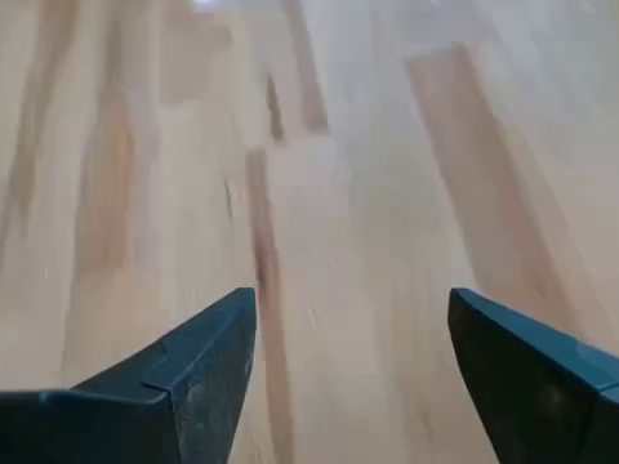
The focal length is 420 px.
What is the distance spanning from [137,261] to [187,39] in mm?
139

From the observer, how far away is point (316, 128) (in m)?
0.206

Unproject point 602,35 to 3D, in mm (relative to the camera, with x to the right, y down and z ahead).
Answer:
(140, -94, 197)

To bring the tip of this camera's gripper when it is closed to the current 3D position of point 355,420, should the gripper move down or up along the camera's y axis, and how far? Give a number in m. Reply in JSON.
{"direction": "down", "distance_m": 0.049}

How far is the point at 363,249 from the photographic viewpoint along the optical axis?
17.7 centimetres

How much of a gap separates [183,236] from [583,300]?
16.7cm

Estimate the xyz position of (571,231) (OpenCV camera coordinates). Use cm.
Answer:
(10.4, 0.0, 16.4)

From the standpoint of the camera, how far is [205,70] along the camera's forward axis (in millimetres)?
235

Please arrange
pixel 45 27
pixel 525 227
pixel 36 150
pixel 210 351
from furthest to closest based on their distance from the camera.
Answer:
pixel 45 27 → pixel 36 150 → pixel 525 227 → pixel 210 351

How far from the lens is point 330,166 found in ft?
0.642

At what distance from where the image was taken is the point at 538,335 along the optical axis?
0.251ft

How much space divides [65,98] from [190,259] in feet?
0.461

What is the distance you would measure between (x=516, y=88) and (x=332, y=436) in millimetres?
172

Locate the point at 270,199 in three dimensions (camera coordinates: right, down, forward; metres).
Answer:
(-0.018, -0.015, 0.195)

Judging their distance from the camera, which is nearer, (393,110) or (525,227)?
(525,227)

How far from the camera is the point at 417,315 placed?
16.2 cm

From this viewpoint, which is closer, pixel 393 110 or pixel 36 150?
pixel 393 110

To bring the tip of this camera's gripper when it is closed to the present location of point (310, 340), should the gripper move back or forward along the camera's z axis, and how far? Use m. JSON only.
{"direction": "forward", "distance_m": 0.057}

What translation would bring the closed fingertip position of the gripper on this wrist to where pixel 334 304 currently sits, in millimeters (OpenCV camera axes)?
(-2, 10, 61)

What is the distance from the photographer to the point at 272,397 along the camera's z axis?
0.524ft

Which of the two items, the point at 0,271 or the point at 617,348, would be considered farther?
the point at 0,271

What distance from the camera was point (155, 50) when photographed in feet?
0.818

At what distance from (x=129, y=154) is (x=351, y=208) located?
122mm

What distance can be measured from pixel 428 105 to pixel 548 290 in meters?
0.099

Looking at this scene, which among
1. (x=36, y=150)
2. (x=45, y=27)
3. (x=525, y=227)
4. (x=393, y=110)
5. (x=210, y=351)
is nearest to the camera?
(x=210, y=351)

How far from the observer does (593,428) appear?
0.189 feet

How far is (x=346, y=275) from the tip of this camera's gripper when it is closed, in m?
0.065
